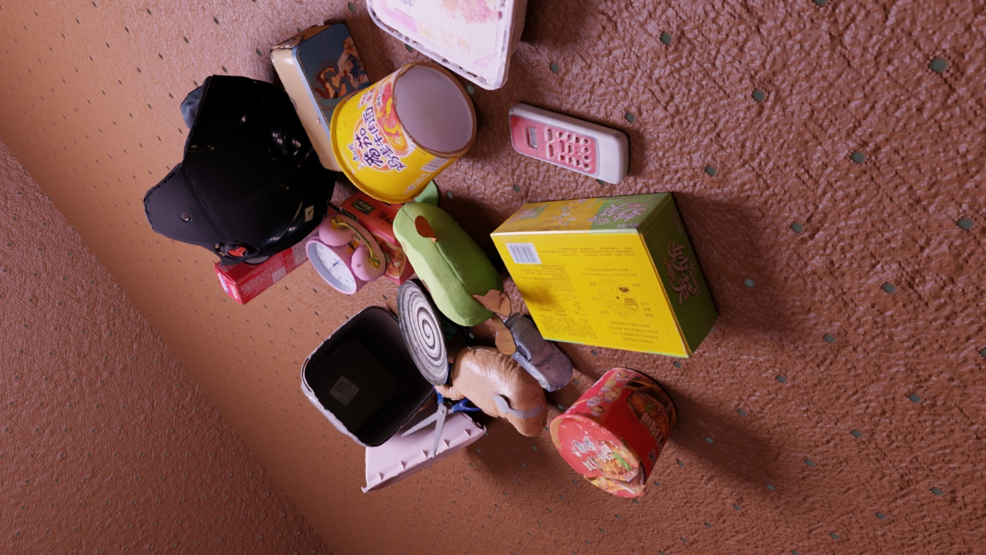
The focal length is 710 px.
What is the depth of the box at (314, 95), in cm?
87.1
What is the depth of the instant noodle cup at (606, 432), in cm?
89.3
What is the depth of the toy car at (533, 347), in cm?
96.0
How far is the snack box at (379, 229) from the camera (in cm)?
104.8
